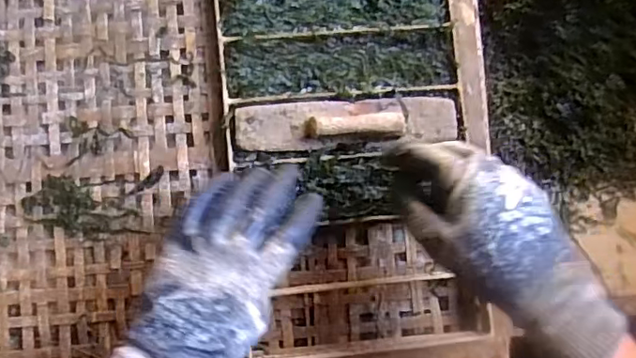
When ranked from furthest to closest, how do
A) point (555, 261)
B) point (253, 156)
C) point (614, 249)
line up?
point (614, 249) > point (253, 156) > point (555, 261)

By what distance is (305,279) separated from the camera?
1.734 feet

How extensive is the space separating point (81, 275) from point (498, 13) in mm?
584

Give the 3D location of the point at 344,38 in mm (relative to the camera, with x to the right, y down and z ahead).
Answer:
(26, -136, 531)

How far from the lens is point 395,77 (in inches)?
21.09

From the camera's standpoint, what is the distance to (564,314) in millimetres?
344

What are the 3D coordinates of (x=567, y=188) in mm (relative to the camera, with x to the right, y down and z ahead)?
(296, 11, 670)

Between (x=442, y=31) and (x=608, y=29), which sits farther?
(x=608, y=29)

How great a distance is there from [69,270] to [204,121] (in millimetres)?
195

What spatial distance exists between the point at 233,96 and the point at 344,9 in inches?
5.50

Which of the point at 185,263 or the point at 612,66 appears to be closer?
the point at 185,263

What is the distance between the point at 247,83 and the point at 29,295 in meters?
0.30

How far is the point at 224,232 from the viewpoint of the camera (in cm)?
38.9

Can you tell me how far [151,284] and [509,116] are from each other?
0.49 meters

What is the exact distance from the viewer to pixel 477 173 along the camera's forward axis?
0.38 m

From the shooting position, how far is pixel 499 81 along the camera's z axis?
0.70 metres

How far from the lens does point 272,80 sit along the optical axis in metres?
0.52

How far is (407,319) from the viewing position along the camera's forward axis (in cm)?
55.0

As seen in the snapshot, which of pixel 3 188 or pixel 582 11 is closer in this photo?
pixel 3 188

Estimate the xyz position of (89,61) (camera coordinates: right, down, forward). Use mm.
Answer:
(-229, -117, 532)

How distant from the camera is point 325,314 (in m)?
0.53

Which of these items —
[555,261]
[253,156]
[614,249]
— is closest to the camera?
[555,261]

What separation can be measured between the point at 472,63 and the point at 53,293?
0.47m
